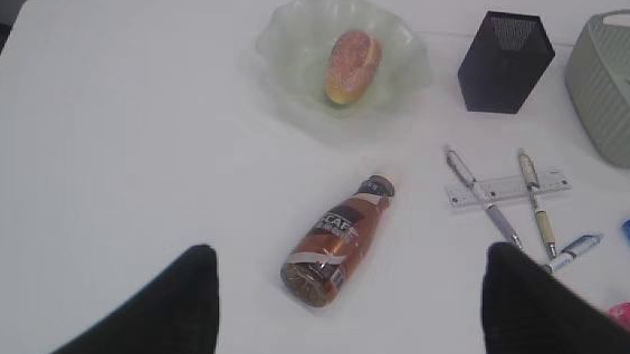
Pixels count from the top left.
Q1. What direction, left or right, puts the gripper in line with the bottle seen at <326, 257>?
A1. left

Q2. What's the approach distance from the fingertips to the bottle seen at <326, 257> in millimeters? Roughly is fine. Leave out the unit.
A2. 324

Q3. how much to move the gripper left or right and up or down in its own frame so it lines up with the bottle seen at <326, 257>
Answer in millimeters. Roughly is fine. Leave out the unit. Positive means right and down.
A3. [-17, 206]

